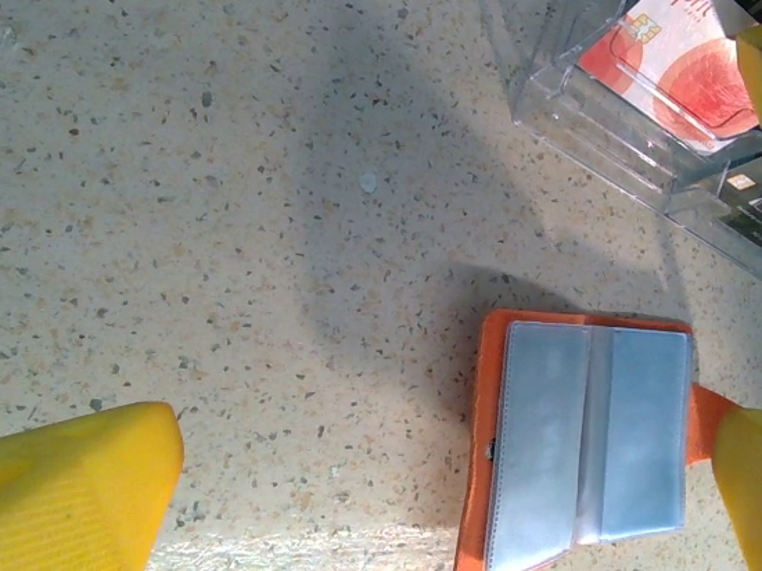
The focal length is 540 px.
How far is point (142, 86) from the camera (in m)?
0.18
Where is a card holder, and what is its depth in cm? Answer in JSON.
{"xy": [593, 401], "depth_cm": 23.7}
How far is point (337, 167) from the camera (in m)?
0.20
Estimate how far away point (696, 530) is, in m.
0.28
